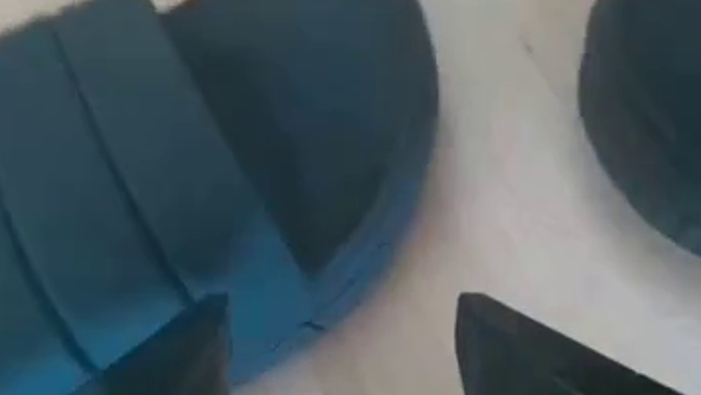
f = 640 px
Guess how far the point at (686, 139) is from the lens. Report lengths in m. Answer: 0.122
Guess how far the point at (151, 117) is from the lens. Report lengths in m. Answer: 0.130
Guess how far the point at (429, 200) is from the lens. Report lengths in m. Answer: 0.162
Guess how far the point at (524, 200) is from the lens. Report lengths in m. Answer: 0.156
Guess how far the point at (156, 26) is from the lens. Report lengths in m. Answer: 0.142
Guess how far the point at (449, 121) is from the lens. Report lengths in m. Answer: 0.169
